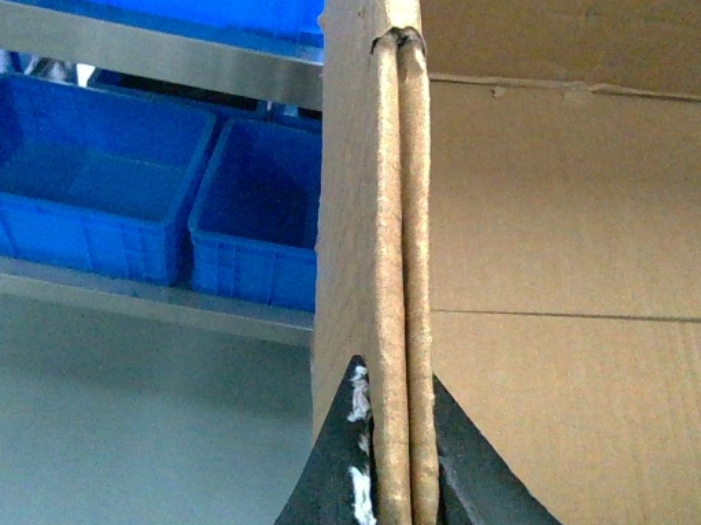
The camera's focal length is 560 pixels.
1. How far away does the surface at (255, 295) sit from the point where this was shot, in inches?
36.5
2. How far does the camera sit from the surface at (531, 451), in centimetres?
26.4
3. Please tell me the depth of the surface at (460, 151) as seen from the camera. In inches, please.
12.5
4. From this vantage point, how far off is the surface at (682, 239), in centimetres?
32.0
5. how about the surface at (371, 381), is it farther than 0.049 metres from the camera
yep
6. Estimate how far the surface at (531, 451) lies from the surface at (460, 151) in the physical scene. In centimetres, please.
16.3
